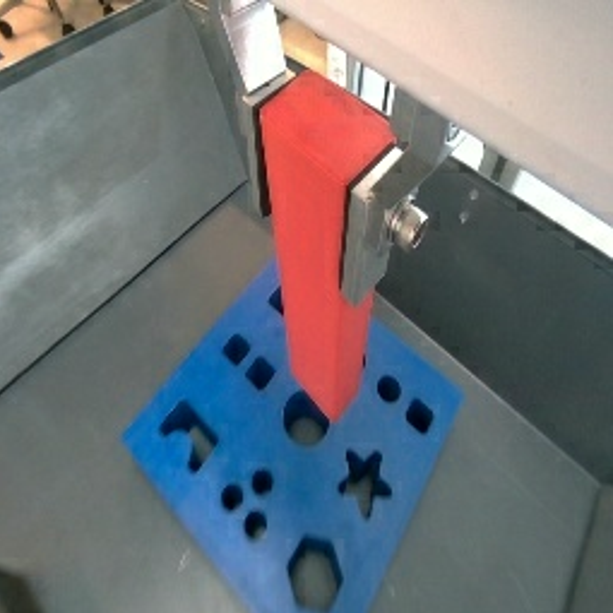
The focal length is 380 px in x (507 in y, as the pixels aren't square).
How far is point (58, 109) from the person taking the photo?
1.425 feet

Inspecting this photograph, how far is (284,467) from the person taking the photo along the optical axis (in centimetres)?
32.5

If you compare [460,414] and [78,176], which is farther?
[78,176]

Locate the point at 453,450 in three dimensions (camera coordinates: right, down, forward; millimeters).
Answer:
(151, 111, 387)

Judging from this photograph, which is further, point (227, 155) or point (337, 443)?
point (227, 155)

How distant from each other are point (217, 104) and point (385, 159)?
0.492 metres

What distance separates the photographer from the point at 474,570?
13.29 inches

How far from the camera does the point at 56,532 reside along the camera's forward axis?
34.0 centimetres

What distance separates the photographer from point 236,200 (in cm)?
54.2

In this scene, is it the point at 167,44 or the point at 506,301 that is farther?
the point at 167,44

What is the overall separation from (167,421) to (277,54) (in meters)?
0.290

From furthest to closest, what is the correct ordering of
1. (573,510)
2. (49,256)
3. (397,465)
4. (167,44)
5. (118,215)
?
(167,44) > (118,215) > (49,256) > (573,510) > (397,465)

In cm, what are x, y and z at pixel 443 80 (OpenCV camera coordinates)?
(2.6, -3.2, 7.1)

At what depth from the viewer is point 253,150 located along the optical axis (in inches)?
5.24

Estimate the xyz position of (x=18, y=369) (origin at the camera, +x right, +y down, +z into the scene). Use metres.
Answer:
(-0.320, 0.052, 0.405)

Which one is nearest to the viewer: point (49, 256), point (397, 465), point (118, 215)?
point (397, 465)

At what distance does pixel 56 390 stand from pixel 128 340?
0.084 metres

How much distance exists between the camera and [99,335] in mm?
437

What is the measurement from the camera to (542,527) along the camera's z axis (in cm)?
35.6

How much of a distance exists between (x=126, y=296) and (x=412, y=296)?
0.351 metres

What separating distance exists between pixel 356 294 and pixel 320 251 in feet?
0.059

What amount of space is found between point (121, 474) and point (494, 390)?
1.307ft

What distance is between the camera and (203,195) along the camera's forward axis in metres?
0.523
